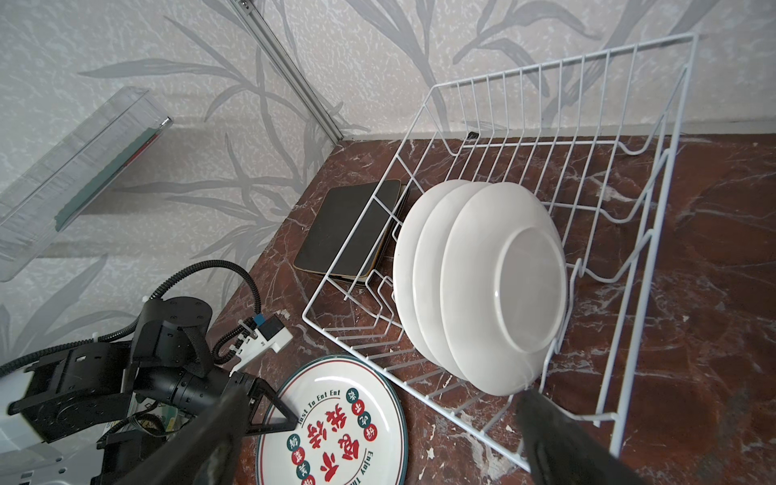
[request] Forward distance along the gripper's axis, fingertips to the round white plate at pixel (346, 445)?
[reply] about 155 mm
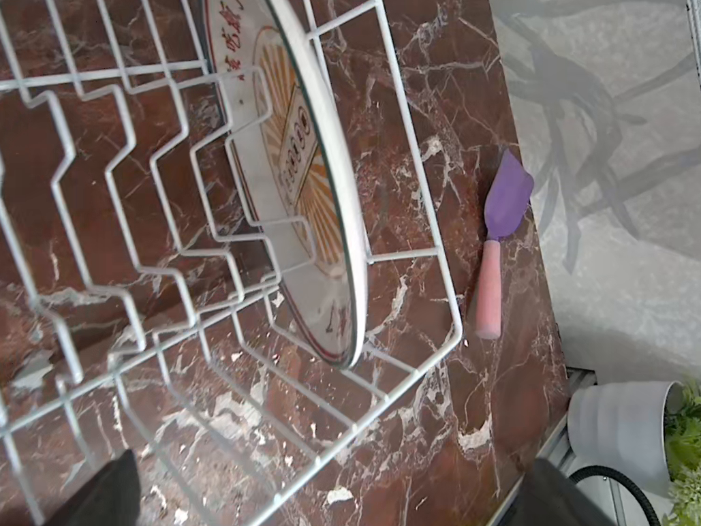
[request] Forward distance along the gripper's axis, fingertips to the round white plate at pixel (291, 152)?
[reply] about 175 mm
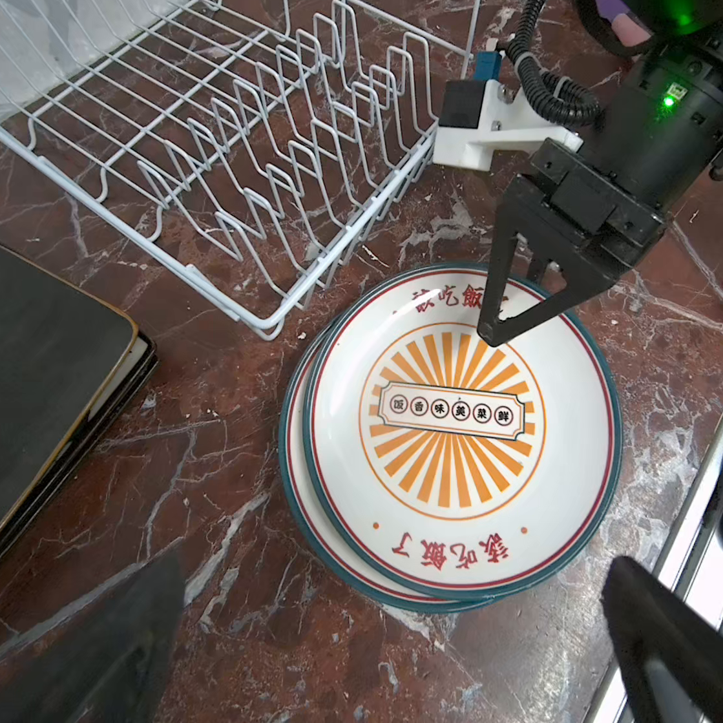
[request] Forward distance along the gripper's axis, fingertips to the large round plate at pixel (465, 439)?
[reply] about 173 mm
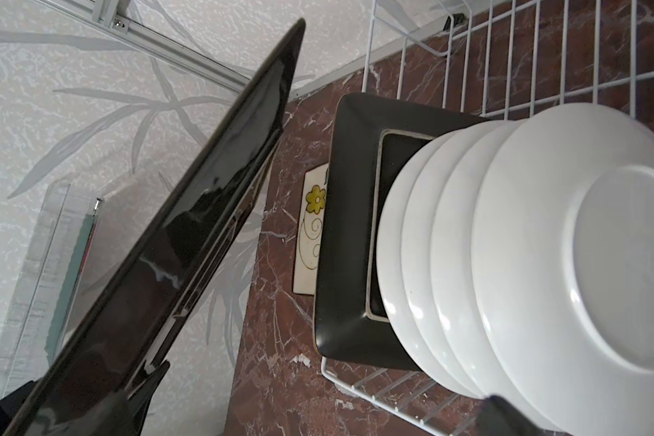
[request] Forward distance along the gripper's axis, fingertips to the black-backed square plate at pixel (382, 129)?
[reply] about 221 mm
